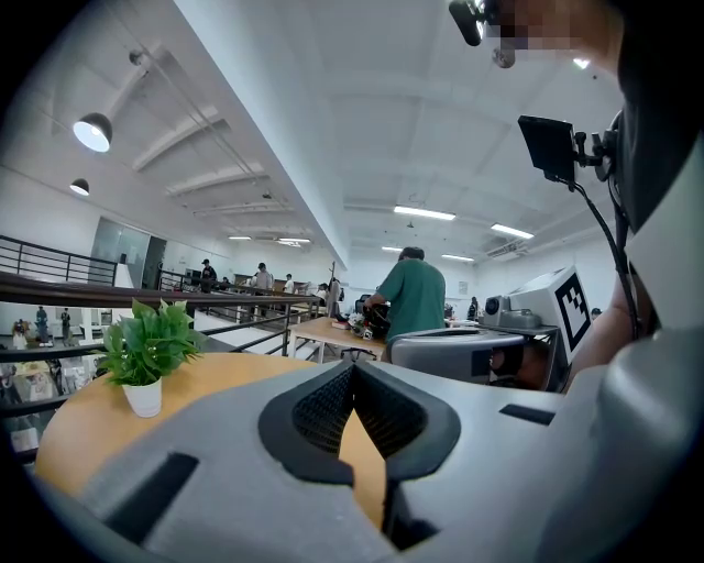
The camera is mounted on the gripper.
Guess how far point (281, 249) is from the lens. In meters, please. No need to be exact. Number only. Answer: 5.5
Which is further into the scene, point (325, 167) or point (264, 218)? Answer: point (264, 218)
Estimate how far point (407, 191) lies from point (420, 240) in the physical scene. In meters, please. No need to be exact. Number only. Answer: 2.4
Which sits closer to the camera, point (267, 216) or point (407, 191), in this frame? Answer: point (407, 191)
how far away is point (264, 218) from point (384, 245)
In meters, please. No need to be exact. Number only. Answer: 4.1
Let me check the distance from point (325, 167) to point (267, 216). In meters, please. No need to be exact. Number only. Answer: 3.2
